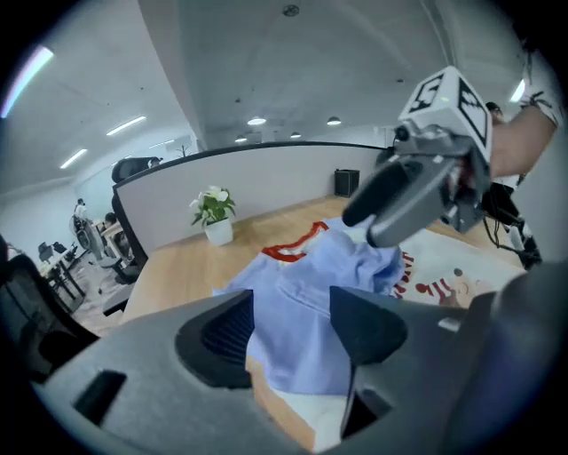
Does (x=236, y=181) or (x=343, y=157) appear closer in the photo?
(x=236, y=181)

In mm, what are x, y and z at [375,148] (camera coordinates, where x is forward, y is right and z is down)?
(742, 601, -526)

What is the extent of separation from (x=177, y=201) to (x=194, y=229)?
0.111m

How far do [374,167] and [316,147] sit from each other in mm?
556

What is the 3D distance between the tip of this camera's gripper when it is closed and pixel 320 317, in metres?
0.080

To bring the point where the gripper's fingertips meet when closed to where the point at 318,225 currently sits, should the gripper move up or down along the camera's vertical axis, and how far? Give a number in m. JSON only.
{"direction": "up", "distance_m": 0.054}

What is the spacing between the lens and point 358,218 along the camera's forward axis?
14.3 cm

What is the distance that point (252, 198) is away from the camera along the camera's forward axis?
18.72 inches

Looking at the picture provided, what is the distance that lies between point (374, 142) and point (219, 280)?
6.267 metres

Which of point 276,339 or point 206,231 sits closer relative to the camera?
point 276,339

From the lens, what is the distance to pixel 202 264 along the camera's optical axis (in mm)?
273

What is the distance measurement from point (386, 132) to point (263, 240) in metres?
6.167

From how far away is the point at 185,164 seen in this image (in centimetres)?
32.6

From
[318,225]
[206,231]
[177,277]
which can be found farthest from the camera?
[318,225]

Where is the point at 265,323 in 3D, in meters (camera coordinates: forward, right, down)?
(0.147, -0.028, 0.125)

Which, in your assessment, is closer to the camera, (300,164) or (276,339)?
(276,339)

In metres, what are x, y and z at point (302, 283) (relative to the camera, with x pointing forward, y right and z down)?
(0.200, 0.022, 0.090)

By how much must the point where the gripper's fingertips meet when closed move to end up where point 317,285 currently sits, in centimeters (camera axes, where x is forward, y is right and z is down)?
(8.1, 3.7, 3.8)

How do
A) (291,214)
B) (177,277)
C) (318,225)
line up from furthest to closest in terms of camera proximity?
(291,214), (318,225), (177,277)

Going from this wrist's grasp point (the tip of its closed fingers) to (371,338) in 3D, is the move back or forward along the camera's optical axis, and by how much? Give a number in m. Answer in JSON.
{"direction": "back", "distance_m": 0.062}

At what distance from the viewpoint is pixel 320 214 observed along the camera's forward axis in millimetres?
451

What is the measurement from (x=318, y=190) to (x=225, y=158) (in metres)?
0.419

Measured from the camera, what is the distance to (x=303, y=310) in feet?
0.523

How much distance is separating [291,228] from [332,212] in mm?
170

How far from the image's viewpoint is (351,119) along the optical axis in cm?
423.0

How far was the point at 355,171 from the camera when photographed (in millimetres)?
569

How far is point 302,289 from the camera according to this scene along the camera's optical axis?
0.189 metres
